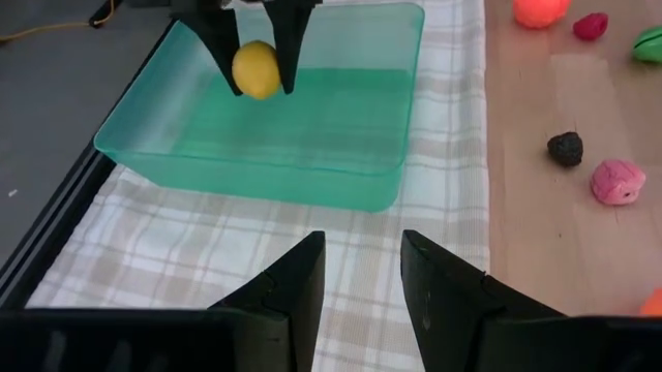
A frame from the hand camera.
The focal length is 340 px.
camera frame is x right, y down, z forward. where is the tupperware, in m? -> (-0.055, -0.067, 0.339)
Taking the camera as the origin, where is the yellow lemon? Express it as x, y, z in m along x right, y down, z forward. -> (-0.061, -0.092, 0.259)
